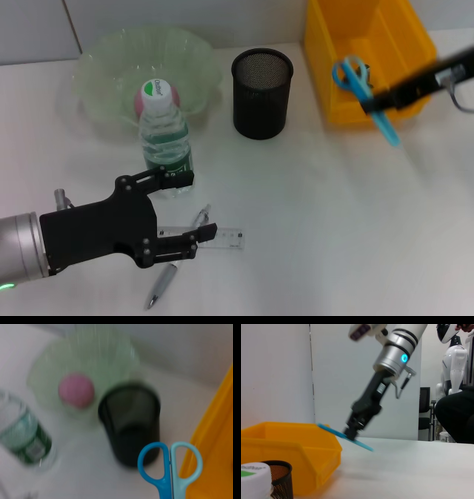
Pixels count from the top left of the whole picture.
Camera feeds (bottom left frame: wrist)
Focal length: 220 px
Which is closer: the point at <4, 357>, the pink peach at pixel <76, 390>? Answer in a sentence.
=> Between the point at <4, 357> and the pink peach at pixel <76, 390>, the one more in the foreground is the pink peach at pixel <76, 390>.
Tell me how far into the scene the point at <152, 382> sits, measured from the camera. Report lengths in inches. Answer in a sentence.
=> From the viewpoint of this photo, the point at <152, 382> is 18 in away.
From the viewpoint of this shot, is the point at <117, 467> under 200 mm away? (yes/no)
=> no
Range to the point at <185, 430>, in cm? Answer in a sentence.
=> From the lens, the point at <185, 430> is about 38 cm away.
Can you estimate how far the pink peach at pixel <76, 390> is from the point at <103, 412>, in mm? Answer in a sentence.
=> The distance from the point at <103, 412> to the pink peach at pixel <76, 390> is 112 mm.
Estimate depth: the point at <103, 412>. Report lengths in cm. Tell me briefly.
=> The point at <103, 412> is at a depth of 30 cm.
